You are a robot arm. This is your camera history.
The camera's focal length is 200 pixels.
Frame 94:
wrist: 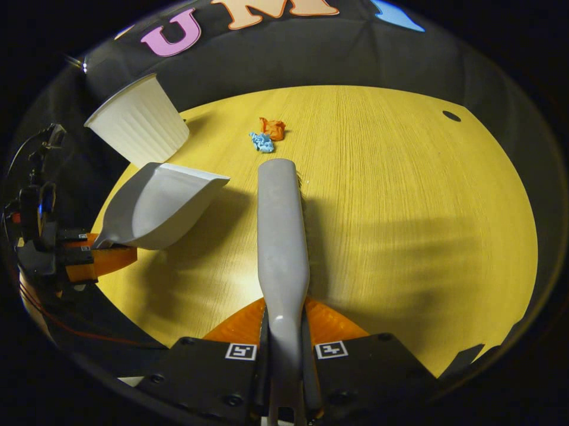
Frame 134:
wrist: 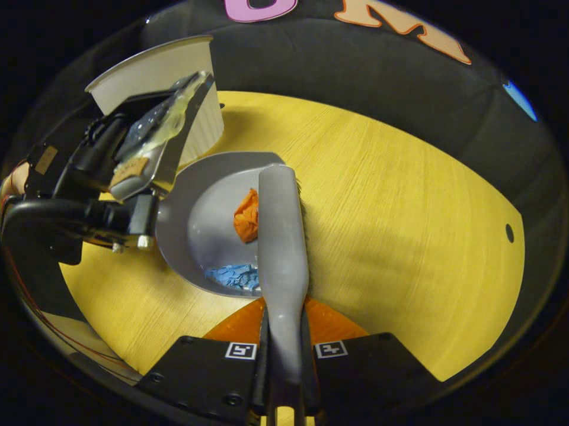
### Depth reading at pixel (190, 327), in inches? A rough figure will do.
8 inches

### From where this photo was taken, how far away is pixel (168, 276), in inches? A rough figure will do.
9 inches

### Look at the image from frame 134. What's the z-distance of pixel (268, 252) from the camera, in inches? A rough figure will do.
5 inches

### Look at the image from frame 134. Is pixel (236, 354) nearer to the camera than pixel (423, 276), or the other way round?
Pixel (236, 354)

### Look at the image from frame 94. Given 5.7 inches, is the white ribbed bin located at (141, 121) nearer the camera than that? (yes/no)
No

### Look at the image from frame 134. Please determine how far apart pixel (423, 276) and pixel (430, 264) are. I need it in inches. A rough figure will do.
1 inch

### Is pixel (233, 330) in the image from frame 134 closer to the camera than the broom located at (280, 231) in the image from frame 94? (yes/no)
Yes

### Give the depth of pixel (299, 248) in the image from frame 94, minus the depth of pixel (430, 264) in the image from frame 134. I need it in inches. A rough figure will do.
-4 inches

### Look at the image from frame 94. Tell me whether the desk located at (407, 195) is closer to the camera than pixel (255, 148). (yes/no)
Yes

